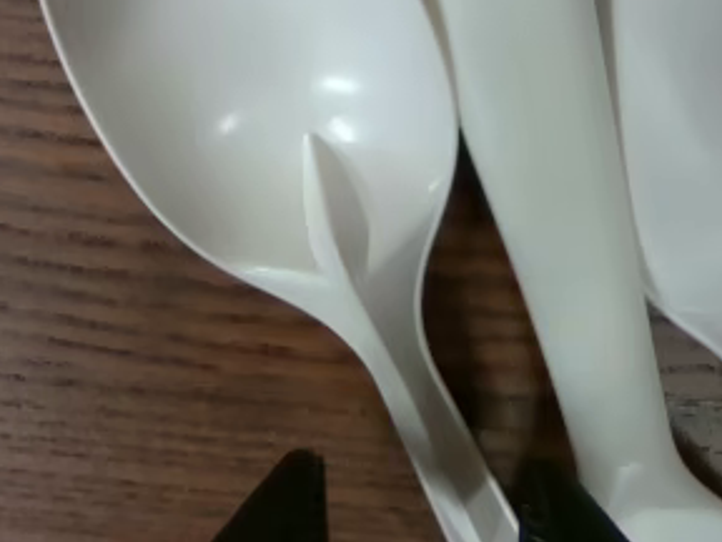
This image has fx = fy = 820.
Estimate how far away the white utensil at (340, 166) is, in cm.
9.1
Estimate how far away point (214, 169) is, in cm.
8.9
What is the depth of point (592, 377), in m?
0.10
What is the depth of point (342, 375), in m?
0.11
